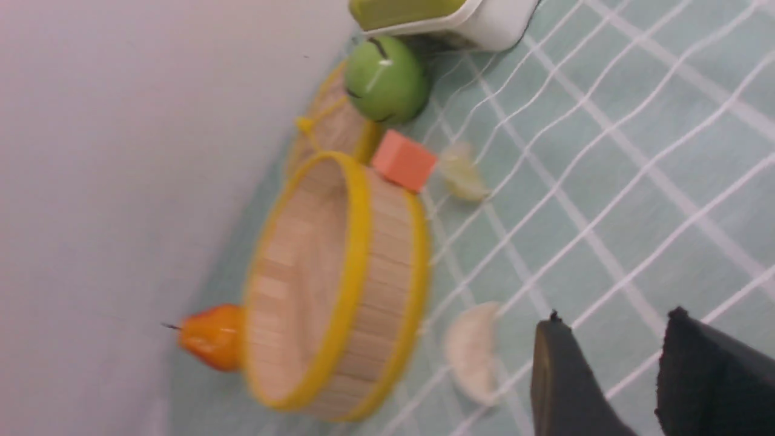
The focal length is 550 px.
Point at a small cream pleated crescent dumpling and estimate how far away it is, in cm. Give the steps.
Pixel: (469, 340)
Opposite edges: (469, 397), (472, 308)
Size in pixels = √((472 − 469)² + (397 − 308)²) = 89 px
Actual size ≈ 5.1 cm
Depth = focal length × actual size ÷ size in pixels = 550 × 5.1 ÷ 89 = 31.5 cm
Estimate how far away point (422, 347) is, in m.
0.393
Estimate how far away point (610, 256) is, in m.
0.279
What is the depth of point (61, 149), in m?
0.813
